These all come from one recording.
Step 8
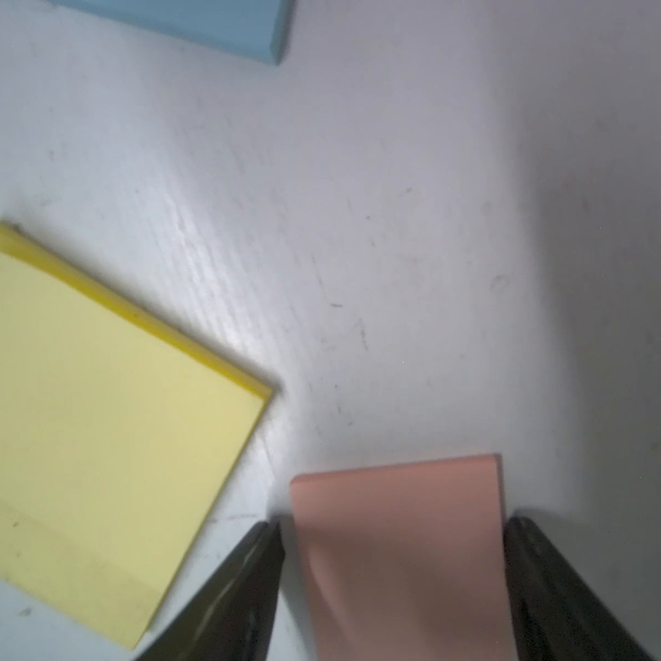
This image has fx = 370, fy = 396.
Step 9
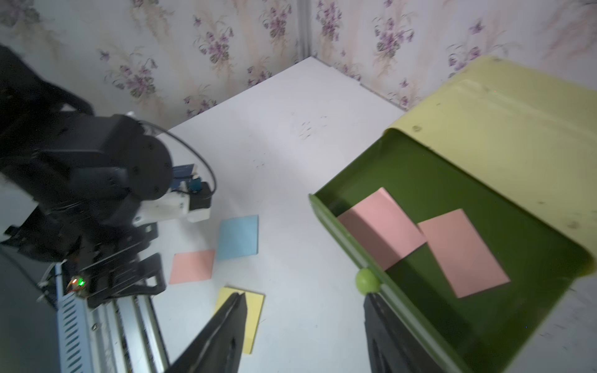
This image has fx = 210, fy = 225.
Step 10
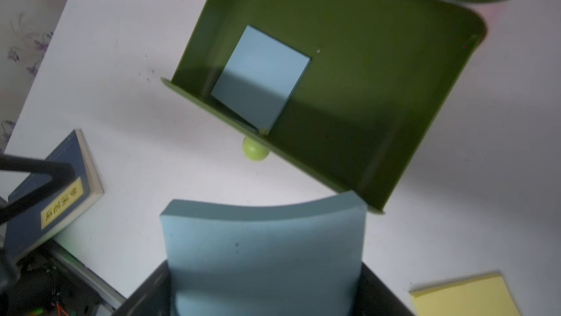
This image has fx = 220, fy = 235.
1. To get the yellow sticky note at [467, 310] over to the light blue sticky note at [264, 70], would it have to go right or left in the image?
left
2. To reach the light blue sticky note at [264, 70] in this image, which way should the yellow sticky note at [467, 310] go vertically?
up
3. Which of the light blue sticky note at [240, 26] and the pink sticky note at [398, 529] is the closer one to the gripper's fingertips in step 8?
the pink sticky note
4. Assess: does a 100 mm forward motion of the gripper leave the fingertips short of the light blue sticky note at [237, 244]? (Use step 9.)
yes
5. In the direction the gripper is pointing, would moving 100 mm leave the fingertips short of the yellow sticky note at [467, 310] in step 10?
no
